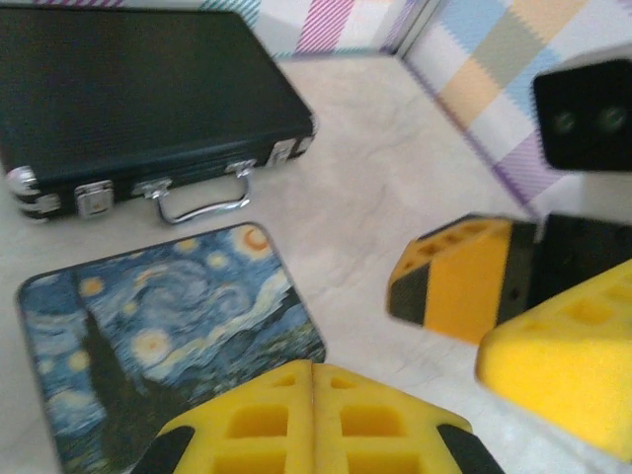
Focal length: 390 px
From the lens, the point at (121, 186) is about thirty-three centimetres away.
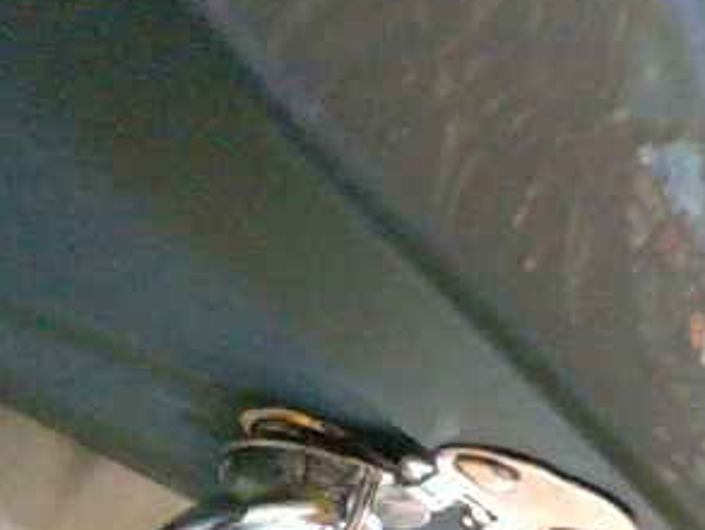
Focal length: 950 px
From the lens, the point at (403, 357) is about six centimetres away.
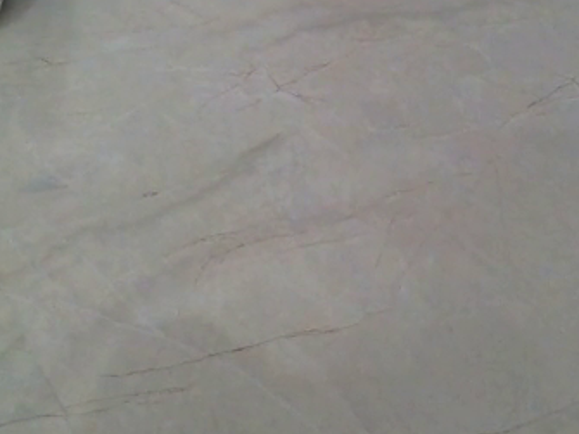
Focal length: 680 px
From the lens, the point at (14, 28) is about twenty-six centimetres away.
